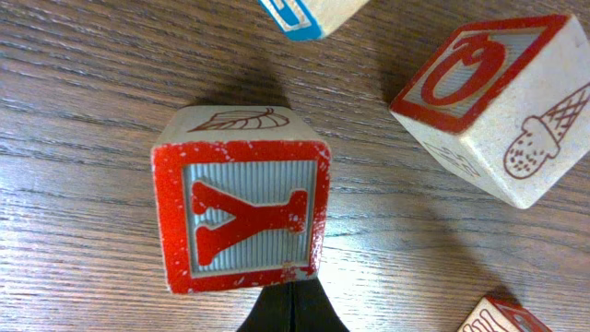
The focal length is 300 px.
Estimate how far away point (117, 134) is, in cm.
7.2
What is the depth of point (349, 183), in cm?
9.2
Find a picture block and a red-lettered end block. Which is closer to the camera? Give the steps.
Picture block: pixel (241, 156), depth ≈ 4.9 cm
Red-lettered end block: pixel (499, 316), depth ≈ 11.9 cm
Depths: 4.9 < 11.9
Closer to the camera: picture block
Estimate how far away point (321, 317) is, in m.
0.061
